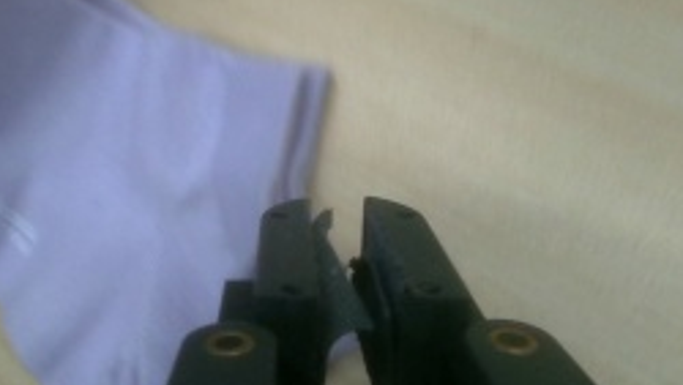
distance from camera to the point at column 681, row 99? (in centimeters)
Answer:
12
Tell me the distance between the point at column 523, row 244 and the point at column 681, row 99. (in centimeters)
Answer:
4
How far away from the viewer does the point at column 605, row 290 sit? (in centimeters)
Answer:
11
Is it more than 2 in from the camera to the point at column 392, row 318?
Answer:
Yep.
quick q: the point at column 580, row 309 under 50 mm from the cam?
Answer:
Nope.
